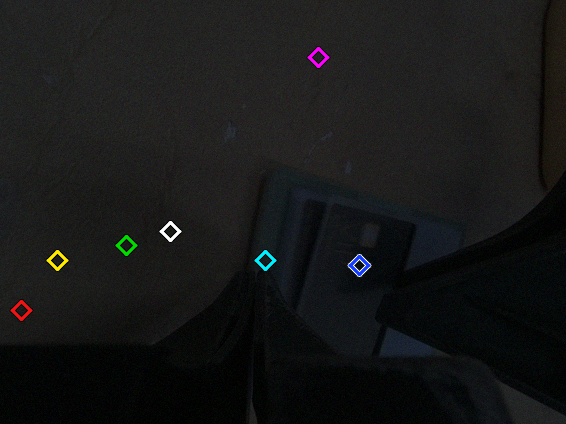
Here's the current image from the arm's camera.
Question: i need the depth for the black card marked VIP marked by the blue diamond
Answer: 0.178 meters.

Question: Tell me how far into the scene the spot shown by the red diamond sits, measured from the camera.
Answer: 0.115 meters.

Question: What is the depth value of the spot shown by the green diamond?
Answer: 0.132 meters.

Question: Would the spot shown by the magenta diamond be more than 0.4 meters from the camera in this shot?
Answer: No.

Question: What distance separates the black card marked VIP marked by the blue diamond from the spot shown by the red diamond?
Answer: 0.133 meters.

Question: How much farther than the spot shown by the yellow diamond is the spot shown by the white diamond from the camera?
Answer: 0.022 meters.

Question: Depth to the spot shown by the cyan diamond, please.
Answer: 0.160 meters.

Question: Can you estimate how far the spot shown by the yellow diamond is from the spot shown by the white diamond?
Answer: 0.038 meters.

